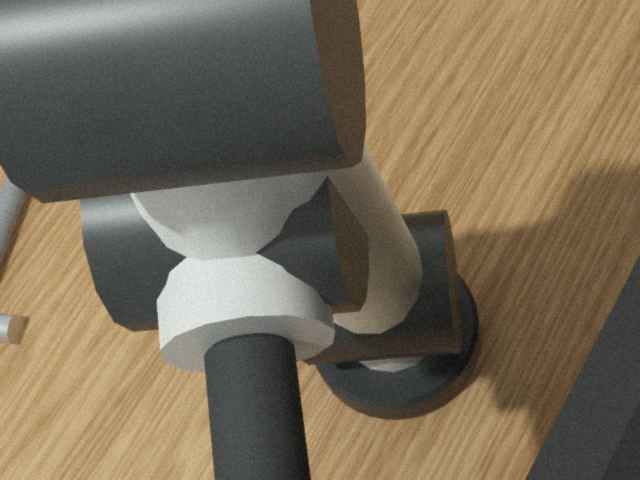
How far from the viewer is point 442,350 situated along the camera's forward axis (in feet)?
2.528

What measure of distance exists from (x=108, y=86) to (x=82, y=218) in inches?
6.23

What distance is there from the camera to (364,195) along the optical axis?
0.525m

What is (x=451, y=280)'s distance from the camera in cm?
76.8

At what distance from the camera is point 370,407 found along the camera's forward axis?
83.5 cm

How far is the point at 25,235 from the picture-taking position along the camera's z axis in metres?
1.028

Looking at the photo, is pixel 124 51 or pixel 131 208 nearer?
pixel 124 51

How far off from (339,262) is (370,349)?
0.311 metres

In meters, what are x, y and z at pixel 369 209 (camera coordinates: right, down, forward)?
(0.026, -0.016, 0.542)

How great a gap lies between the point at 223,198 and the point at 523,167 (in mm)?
576

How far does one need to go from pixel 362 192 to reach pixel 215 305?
10.3 centimetres

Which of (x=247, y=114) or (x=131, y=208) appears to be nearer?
(x=247, y=114)

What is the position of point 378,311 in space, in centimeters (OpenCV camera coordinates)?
(3.9, 4.7, 69.4)

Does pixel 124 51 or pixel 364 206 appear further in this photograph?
pixel 364 206

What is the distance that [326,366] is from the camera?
33.60 inches

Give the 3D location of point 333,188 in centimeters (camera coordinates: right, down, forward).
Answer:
(0.6, -2.3, 47.2)

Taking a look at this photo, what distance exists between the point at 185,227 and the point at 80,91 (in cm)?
11.2

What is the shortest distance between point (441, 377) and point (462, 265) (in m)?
0.122

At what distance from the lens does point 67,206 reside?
1033 mm

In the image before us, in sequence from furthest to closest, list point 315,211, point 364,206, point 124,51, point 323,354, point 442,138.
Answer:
point 442,138
point 323,354
point 364,206
point 315,211
point 124,51

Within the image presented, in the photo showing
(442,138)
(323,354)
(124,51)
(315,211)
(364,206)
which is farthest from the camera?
(442,138)

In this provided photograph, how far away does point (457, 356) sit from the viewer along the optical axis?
32.79 inches

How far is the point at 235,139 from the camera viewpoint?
0.345 m
